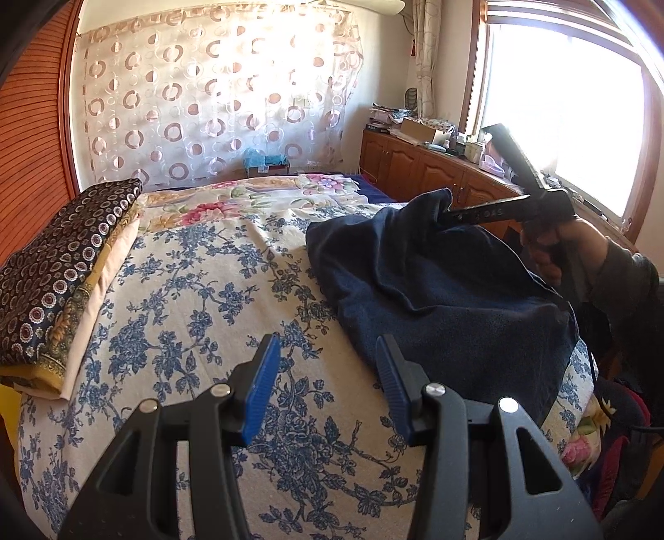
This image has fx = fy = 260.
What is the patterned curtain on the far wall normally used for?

A curtain is normally used to block light and provide privacy.

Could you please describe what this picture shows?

The picture shows a bedroom in which a person's hand operates a black gripper device holding a dark navy cloth above a bed with a blue floral cover, with another gripper's jaws in the foreground.

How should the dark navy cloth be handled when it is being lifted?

It should be grasped firmly by an edge or fold and raised slowly so that it does not slip or snag.

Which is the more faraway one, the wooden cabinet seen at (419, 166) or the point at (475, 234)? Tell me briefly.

It would be the wooden cabinet seen at (419, 166).

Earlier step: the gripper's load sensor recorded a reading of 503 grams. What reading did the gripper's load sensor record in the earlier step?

The load sensor recorded a reading of 503 grams.

